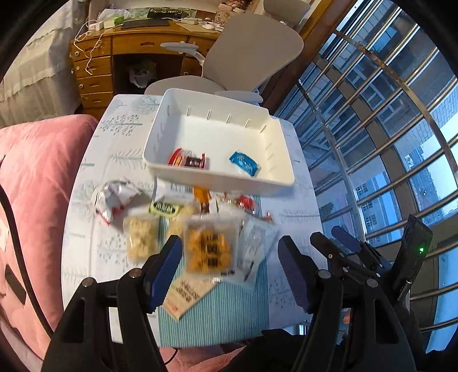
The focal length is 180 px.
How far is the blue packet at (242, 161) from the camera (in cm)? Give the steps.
Physical size ≈ 7.5 cm
Edges: (232, 154), (257, 172)
Size in pixels = √((257 - 232)² + (172 - 154)²) = 31 px
Distance from the camera = focal length · physical size / size in pixels = 180 · 7.5 / 31 = 43.5 cm
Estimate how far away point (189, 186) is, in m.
0.35
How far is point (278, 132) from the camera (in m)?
0.43
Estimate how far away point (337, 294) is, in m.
0.06
